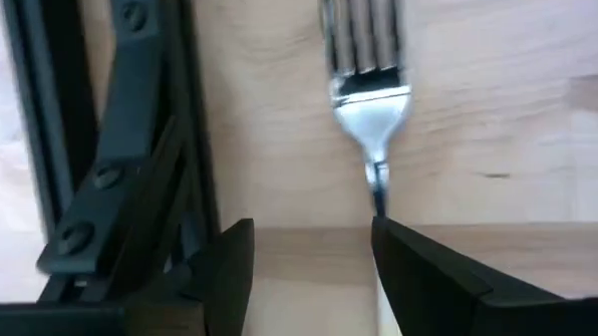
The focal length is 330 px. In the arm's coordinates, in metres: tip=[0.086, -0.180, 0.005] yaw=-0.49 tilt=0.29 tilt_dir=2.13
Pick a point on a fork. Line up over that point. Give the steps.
Fork: at (367, 87)
Spot straight below the gripper: (313, 218)
Gap right in the image ≈ 0.017 m
Gap up in the image ≈ 0.045 m
Image right, in the arm's axes = (cos(yaw), sin(yaw)) = (cos(-0.49), sin(-0.49)) = (0.882, -0.471)
Image up, in the arm's axes = (-sin(yaw), cos(yaw)) = (0.471, 0.882)
Move = gap right · image right + gap up · image up = 0.017 · (0.882, -0.471) + 0.045 · (0.471, 0.882) = (0.036, 0.032) m
Goal = tip + move = (0.086, -0.180) + (0.036, 0.032) = (0.122, -0.148) m
Distance to move = √(0.036² + 0.032²) = 0.048 m
Lined up already (within 0.02 m)? 0.048 ≥ 0.02, so no
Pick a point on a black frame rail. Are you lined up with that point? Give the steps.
Black frame rail: at (106, 137)
Spot straight below the gripper: (313, 218)
Gap right in the image ≈ -0.050 m
Gap up in the image ≈ 0.032 m
Image right, in the arm's axes = (cos(yaw), sin(yaw)) = (cos(-0.49), sin(-0.49)) = (0.882, -0.471)
Image up, in the arm's axes = (-sin(yaw), cos(yaw)) = (0.471, 0.882)
Move = gap right · image right + gap up · image up = -0.050 · (0.882, -0.471) + 0.032 · (0.471, 0.882) = (-0.029, 0.052) m
Goal = tip + move = (0.086, -0.180) + (-0.029, 0.052) = (0.057, -0.128) m
Distance to move = √((-0.029)² + 0.052²) = 0.060 m
Lined up (within 0.02 m)? 0.060 ≥ 0.02, so no
